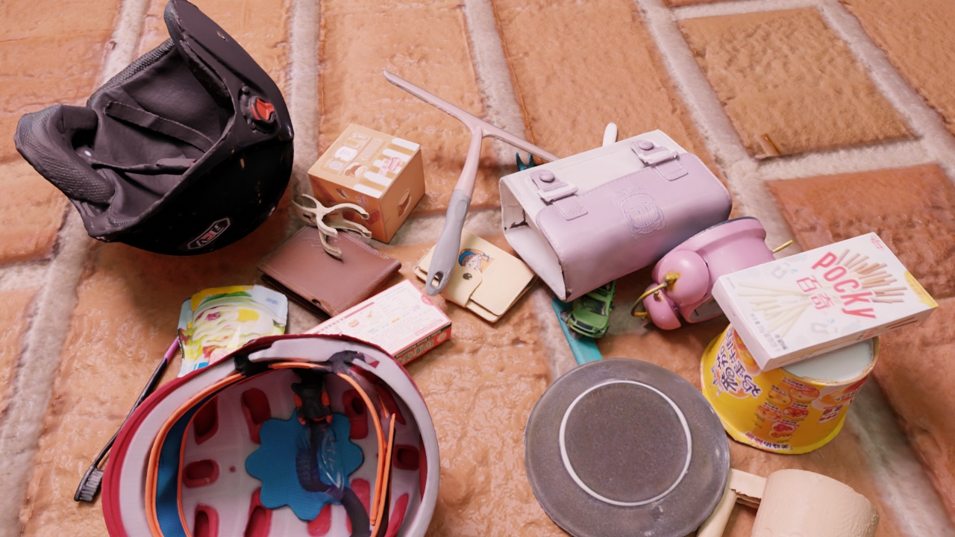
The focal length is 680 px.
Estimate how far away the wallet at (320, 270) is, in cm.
74.2
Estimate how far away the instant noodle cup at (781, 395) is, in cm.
61.8
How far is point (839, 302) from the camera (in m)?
0.561
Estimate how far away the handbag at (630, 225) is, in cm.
70.4
